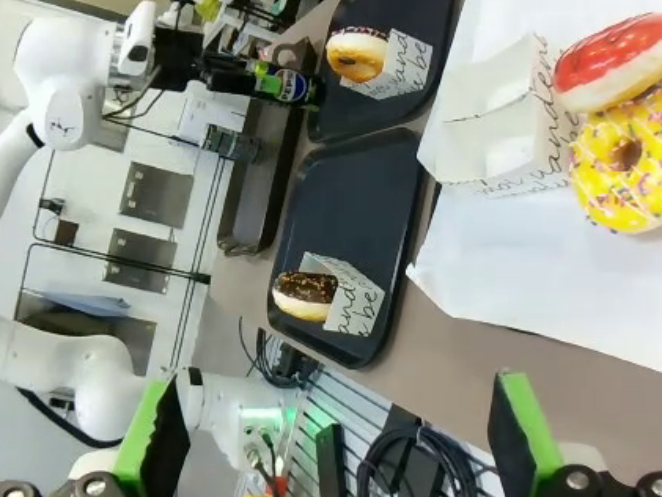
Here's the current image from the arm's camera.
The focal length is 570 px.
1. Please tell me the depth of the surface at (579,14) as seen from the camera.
That's 38.7cm.
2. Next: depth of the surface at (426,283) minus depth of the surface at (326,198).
About -29.7cm.
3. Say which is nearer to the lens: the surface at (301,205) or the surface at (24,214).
The surface at (301,205) is closer.
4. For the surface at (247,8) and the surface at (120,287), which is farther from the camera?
The surface at (120,287) lies farther out.
